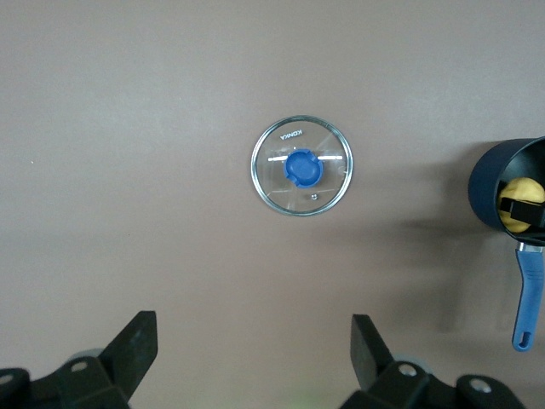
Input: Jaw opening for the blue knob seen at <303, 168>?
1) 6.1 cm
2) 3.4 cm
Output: 1
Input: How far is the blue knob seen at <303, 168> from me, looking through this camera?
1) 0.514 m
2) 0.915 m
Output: 1
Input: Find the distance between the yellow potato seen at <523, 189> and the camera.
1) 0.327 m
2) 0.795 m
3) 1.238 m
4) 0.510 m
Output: 4
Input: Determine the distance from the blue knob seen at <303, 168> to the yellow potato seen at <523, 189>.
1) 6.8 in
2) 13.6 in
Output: 2
